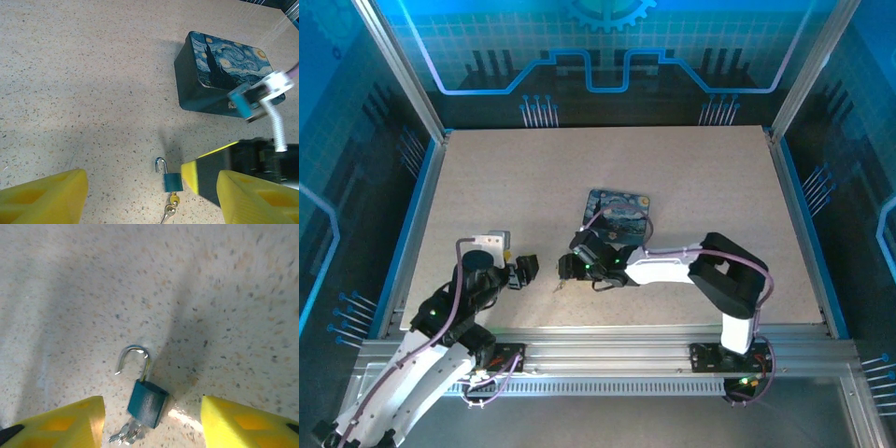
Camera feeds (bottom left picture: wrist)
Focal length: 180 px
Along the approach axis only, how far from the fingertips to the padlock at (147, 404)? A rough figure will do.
0.02 m
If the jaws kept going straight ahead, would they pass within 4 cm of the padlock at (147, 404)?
yes
